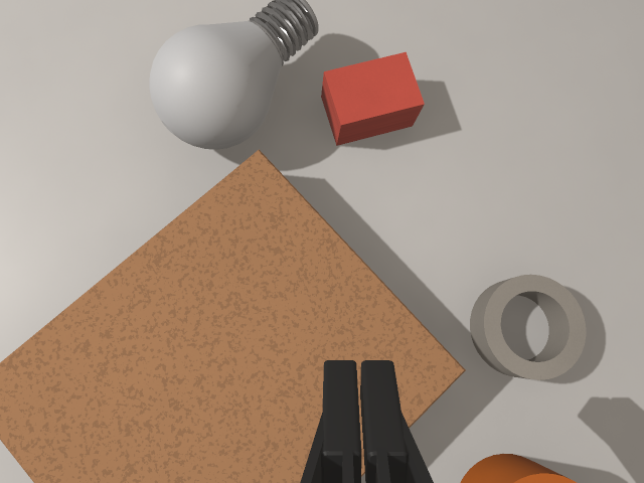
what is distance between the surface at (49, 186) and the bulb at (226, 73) That's roughly 0.112 m.
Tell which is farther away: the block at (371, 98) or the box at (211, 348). The block is further.
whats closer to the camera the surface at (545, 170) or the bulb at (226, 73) The bulb at (226, 73) is nearer.
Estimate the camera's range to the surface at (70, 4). Approximately 0.272 m.
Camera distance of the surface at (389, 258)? Maybe 0.254 m.
